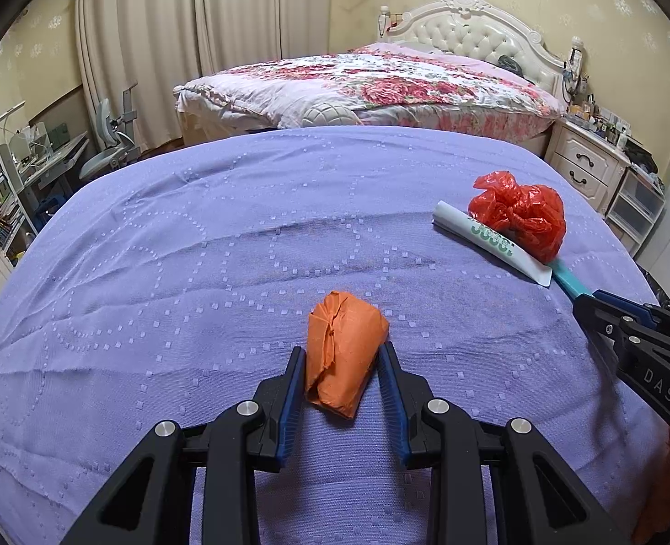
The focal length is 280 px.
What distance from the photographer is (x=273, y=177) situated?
0.24 m

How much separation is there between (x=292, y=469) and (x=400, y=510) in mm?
46

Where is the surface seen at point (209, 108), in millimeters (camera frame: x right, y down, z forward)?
(-440, -576, 788)

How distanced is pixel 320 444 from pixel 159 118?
2.81 m

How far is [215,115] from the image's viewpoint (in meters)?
0.75

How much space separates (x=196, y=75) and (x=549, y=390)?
283.1cm

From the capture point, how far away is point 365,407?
4.26 inches

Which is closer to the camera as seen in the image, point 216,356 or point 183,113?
point 216,356

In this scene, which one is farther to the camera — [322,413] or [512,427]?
[322,413]

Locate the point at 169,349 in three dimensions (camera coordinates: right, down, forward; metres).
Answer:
(-0.089, 0.040, 0.127)

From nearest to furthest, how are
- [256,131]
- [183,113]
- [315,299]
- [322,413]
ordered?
[322,413]
[315,299]
[256,131]
[183,113]

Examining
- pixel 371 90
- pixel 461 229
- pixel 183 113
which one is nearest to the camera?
pixel 461 229

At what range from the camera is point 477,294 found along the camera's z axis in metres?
0.15

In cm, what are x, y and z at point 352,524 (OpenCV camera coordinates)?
(0.6, 9.5, 7.4)

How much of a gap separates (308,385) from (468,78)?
1479 mm

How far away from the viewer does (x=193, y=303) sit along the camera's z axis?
14.8cm

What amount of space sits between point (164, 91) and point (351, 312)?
275.4cm

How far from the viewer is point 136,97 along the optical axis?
1.59 m

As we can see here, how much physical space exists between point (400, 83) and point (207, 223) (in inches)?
25.33

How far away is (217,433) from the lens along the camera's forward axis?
61 millimetres

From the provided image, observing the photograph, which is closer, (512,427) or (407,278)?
(512,427)

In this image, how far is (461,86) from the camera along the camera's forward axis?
69.2 centimetres

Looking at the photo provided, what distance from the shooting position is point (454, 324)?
0.13 metres
